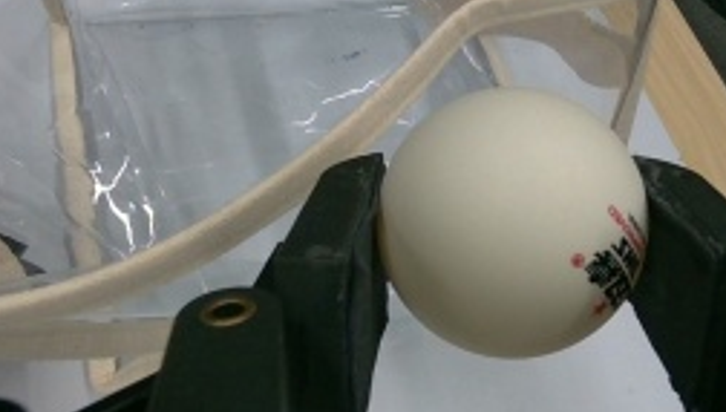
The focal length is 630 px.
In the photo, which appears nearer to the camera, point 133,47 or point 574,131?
point 574,131

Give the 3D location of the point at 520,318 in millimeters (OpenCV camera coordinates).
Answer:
(20, 14, 79)

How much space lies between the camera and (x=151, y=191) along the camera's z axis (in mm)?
332

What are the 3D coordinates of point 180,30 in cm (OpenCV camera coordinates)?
(-10.4, -10.2, 37.6)

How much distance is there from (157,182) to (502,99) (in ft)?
0.903

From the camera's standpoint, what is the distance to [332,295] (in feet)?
0.235

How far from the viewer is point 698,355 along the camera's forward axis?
0.232 feet

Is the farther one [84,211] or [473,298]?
[84,211]

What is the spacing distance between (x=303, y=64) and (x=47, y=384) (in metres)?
0.206

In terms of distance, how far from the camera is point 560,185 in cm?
7.7

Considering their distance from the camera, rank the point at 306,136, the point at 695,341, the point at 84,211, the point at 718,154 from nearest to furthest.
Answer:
the point at 695,341, the point at 84,211, the point at 306,136, the point at 718,154

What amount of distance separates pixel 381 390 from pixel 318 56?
19.8 cm

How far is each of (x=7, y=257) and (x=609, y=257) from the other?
0.162m

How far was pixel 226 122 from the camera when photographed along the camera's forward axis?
35.5 centimetres

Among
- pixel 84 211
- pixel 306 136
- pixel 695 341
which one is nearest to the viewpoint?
pixel 695 341

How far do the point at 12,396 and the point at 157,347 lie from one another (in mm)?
109

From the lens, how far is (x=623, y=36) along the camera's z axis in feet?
0.665

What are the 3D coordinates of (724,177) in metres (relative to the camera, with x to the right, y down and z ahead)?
(0.257, -0.020, 0.414)

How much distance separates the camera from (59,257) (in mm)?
313

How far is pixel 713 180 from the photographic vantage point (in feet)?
1.350

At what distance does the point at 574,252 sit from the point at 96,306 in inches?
3.70

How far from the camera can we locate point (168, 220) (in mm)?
327
